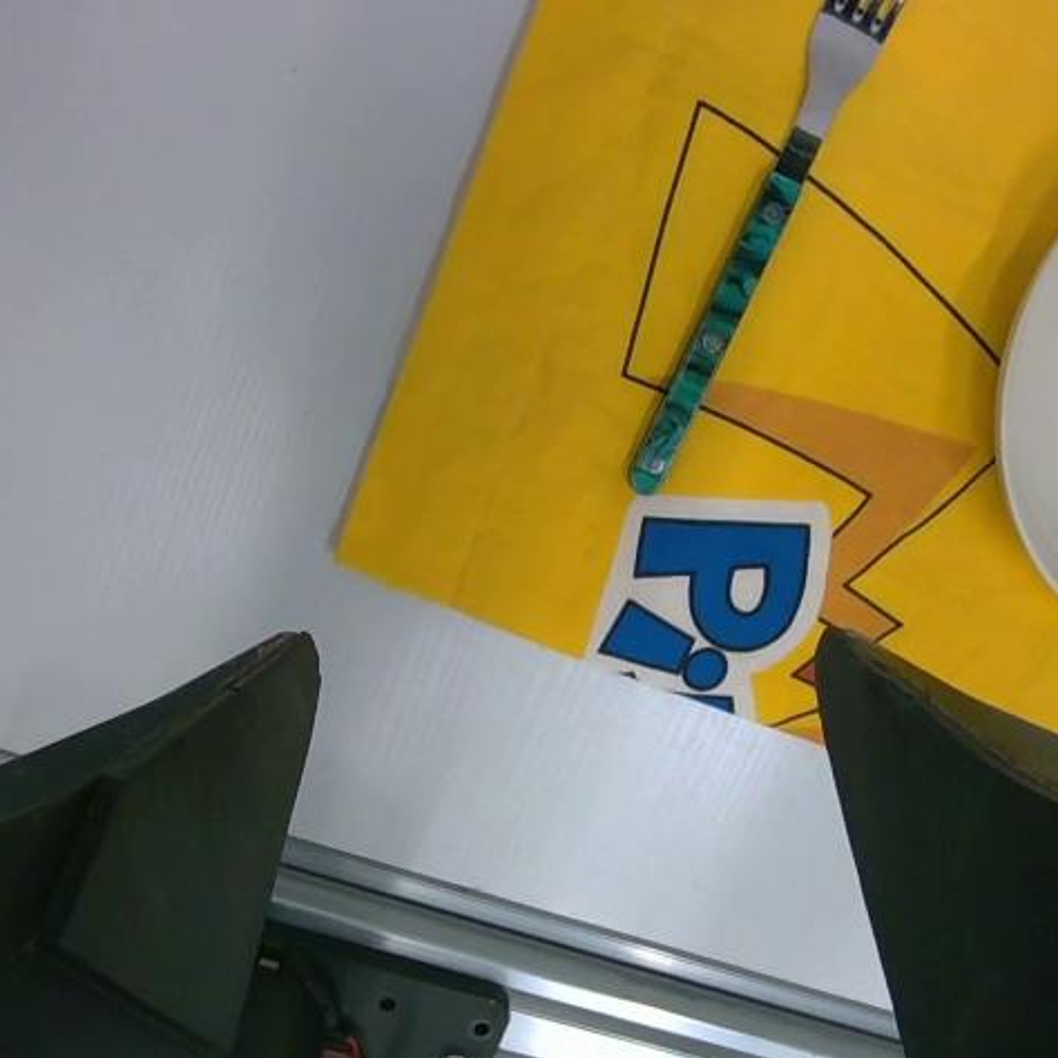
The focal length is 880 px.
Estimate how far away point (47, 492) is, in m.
0.301
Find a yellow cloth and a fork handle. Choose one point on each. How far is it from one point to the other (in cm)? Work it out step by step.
Yellow cloth: pixel (643, 112), depth ≈ 28.4 cm
Fork handle: pixel (684, 400), depth ≈ 30.2 cm
Difference across the image ≈ 9.3 cm
Depth difference = 30.2 - 28.4 = 1.8 cm
Total distance = sqrt(difference across the image^2 + depth difference^2) = sqrt(9.3^2 + 1.8^2) = 9.5 cm
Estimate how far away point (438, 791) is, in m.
0.339
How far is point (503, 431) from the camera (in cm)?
30.6
